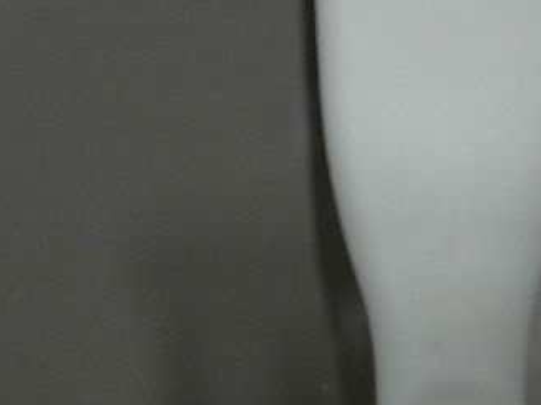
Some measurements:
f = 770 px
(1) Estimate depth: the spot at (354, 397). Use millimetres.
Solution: about 217 mm
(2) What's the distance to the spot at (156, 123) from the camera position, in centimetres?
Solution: about 18.4 cm
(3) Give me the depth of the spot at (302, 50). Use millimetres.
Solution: about 174 mm
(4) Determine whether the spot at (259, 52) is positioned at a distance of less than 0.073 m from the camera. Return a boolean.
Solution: false
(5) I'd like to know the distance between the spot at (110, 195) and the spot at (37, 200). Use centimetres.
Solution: about 1.7 cm
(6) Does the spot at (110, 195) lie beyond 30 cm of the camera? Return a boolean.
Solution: false
